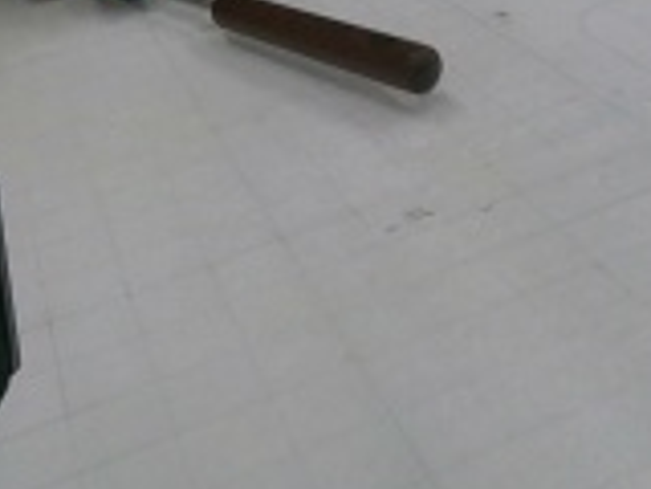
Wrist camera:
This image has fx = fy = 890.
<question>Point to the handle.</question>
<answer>(323, 38)</answer>
